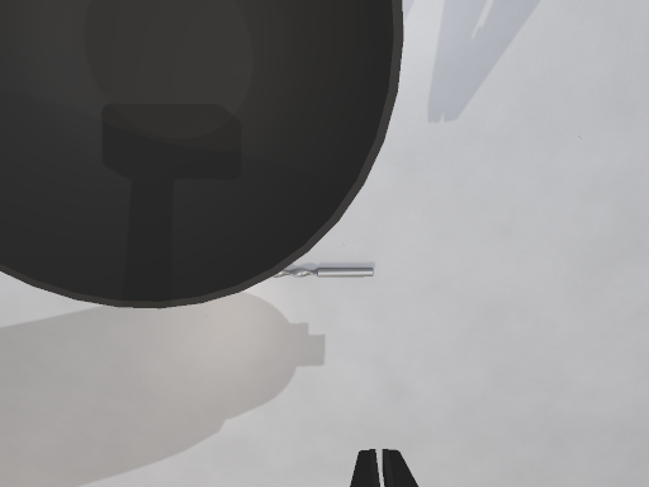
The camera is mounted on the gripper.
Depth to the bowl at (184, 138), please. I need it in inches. about 7.8 in
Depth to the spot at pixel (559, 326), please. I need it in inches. about 9.8 in
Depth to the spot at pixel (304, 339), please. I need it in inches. about 9.7 in
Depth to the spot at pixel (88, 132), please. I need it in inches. about 7.5 in
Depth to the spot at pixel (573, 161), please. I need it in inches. about 8.3 in
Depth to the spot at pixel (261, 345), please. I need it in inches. about 9.8 in
